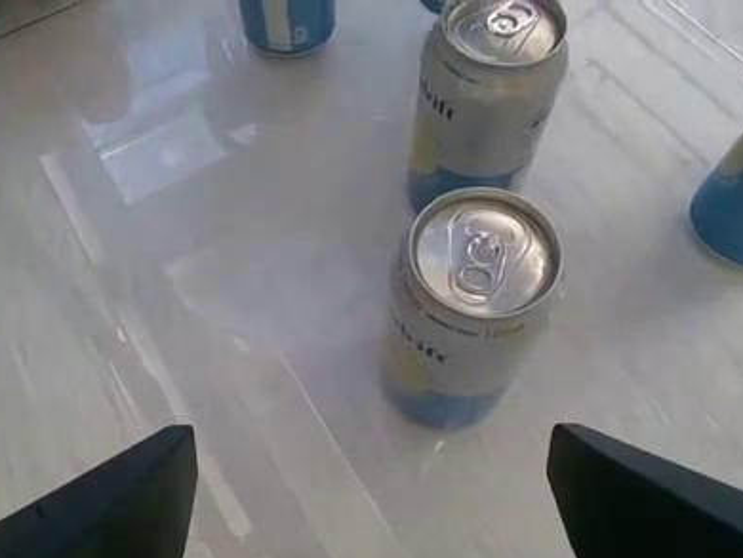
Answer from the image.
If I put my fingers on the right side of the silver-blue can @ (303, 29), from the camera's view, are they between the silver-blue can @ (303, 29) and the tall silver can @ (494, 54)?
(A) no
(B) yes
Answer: (B) yes
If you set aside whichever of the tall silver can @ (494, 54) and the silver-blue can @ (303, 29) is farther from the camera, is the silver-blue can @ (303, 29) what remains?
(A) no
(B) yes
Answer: (A) no
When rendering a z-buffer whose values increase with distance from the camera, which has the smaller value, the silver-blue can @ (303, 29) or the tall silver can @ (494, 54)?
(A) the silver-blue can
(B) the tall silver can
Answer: (B) the tall silver can
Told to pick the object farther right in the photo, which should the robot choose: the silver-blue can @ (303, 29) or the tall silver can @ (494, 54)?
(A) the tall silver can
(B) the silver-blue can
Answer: (A) the tall silver can
